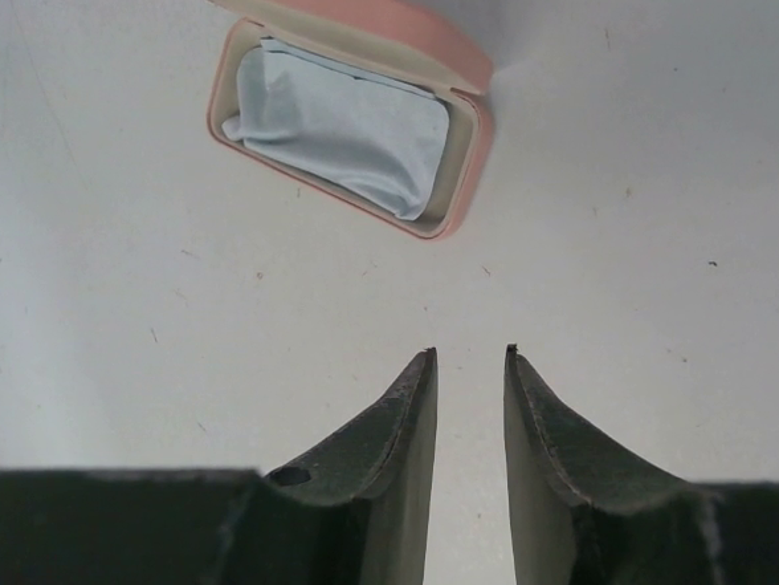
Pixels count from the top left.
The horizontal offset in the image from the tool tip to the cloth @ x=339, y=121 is 68 millimetres left.
